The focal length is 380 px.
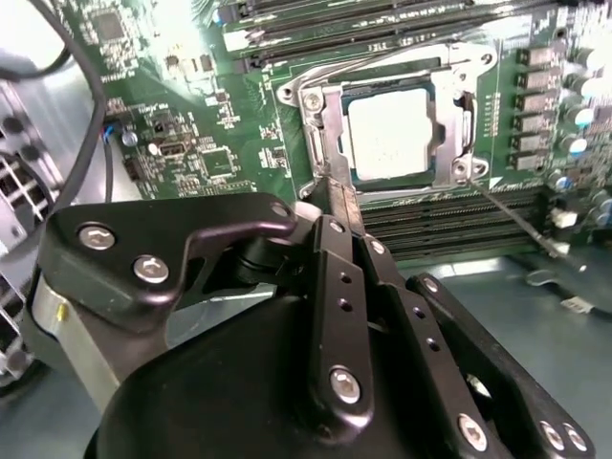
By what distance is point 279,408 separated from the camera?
65 mm

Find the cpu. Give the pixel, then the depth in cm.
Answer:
[390, 135], 18.7 cm

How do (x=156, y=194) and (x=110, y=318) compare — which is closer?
(x=110, y=318)

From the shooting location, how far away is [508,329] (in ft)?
0.642

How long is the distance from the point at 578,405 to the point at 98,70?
0.867 feet

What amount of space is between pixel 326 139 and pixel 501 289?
13.5cm

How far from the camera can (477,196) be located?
213mm

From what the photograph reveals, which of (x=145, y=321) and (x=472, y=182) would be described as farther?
(x=472, y=182)

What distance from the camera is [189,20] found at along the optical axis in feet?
0.560

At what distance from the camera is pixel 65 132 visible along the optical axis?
217mm

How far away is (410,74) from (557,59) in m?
0.067

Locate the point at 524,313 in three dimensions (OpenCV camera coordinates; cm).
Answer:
(11.9, 4.7, 20.3)

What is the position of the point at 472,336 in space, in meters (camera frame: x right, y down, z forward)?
(0.047, 0.031, 0.106)

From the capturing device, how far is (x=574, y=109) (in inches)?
7.15

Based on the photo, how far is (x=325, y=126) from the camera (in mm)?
189

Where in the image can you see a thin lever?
(525, 227)

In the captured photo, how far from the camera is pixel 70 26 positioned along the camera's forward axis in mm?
174

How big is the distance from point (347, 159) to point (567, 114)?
0.110m

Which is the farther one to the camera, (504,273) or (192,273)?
(504,273)
